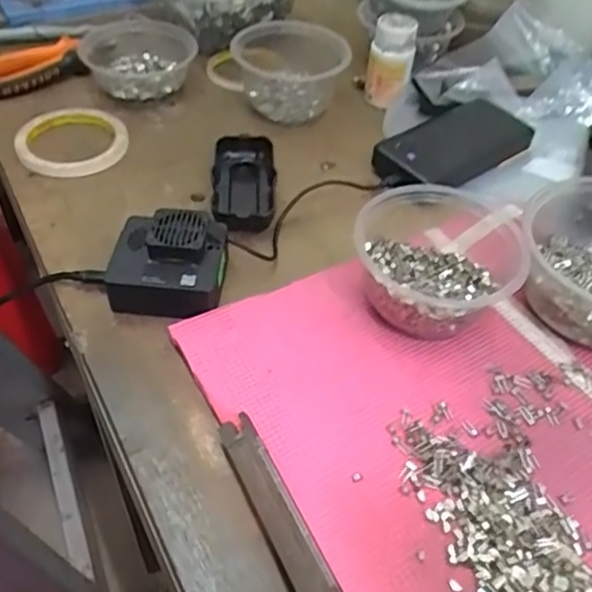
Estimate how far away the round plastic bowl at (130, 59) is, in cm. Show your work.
Endpoints: (76, 51), (198, 51)
Real size ≈ 12.7 cm
Size in pixels = 198 − 76 = 122 px
Focal length ≈ 630 px
Distance from the camera = focal length × real size / size in pixels = 630 × 12.7 / 122 = 65.6 cm
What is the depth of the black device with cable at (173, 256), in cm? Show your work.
Endpoints: (107, 265), (226, 264)
Real size ≈ 8.7 cm
Size in pixels = √((226 − 107)² + (265 − 264)²) = 119 px
Distance from the camera = focal length × real size / size in pixels = 630 × 8.7 / 119 = 46.1 cm
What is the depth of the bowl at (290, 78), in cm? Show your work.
Endpoints: (231, 52), (352, 52)
Real size ≈ 12.2 cm
Size in pixels = 352 − 231 = 121 px
Distance from the camera = focal length × real size / size in pixels = 630 × 12.2 / 121 = 63.5 cm
